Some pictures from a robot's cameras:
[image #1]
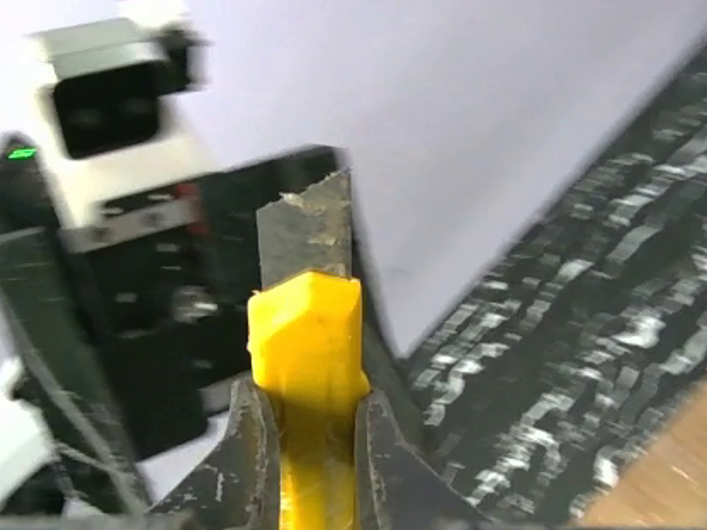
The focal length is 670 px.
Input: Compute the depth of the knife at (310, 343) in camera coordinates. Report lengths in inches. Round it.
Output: 5
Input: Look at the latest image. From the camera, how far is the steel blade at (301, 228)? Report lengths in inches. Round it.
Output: 6
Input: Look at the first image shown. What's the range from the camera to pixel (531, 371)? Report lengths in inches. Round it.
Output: 28
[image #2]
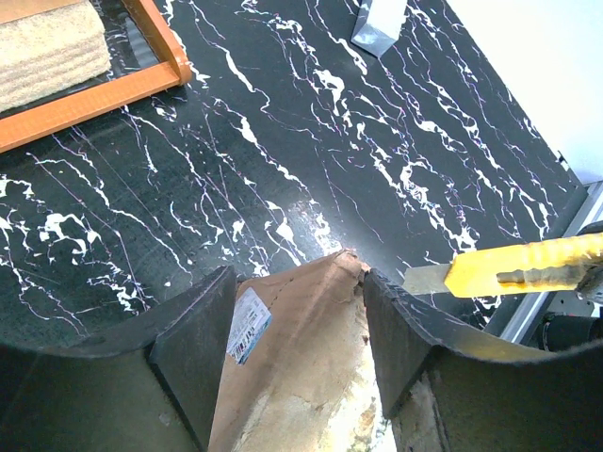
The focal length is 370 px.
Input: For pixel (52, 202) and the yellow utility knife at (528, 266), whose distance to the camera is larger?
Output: pixel (52, 202)
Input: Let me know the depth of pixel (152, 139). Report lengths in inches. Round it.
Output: 13
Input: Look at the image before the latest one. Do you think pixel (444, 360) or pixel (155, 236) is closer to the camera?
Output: pixel (155, 236)
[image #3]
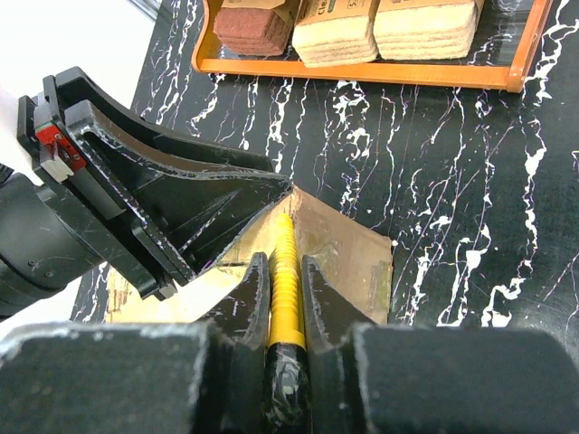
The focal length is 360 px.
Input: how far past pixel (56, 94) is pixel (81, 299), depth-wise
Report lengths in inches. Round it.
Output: 21
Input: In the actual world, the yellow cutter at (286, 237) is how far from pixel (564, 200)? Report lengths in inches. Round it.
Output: 12
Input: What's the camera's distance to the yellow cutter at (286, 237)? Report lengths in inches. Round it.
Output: 6
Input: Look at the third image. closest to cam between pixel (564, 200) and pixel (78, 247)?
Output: pixel (78, 247)
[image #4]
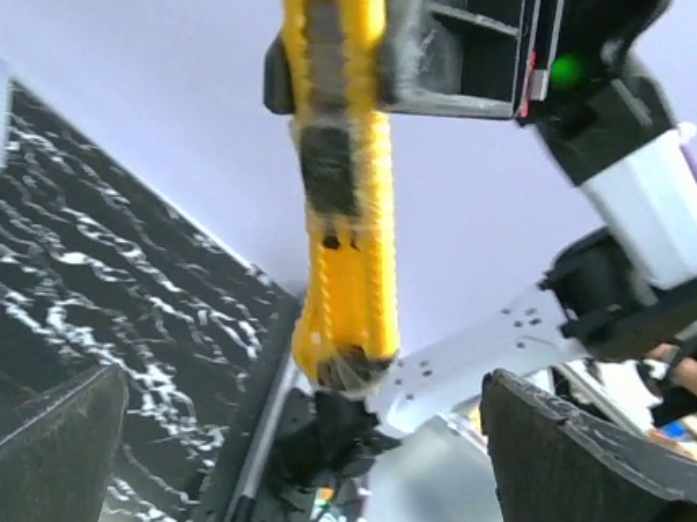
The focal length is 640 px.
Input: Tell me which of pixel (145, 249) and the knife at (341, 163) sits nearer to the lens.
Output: knife at (341, 163)
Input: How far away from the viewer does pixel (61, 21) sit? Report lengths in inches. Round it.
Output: 31
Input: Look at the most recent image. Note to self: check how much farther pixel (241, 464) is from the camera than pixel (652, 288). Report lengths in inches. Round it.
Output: 6
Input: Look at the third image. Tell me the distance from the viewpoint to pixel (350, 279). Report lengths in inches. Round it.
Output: 11
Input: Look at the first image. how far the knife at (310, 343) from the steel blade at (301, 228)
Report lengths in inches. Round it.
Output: 1
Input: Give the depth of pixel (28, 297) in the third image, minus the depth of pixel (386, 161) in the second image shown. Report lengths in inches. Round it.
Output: -11
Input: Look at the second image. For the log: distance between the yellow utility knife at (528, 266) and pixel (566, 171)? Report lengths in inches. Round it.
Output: 24
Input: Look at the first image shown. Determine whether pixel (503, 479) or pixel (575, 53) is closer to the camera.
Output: pixel (503, 479)
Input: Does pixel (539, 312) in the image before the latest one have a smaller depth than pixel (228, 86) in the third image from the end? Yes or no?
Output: Yes.
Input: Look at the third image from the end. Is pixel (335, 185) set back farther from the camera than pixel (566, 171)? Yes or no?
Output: No.
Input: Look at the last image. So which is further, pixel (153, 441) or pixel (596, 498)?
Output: pixel (153, 441)
